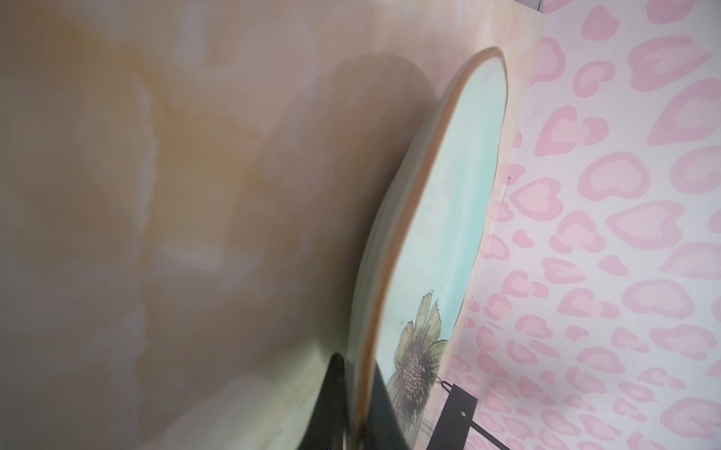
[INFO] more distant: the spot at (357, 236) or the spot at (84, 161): the spot at (357, 236)
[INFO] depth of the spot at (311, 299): 89 mm
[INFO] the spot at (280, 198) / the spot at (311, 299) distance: 39 mm
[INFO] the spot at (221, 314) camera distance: 62 mm
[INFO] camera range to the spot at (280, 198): 66 mm
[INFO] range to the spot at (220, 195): 54 mm
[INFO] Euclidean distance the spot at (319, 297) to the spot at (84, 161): 71 mm
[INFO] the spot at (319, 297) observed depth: 93 mm
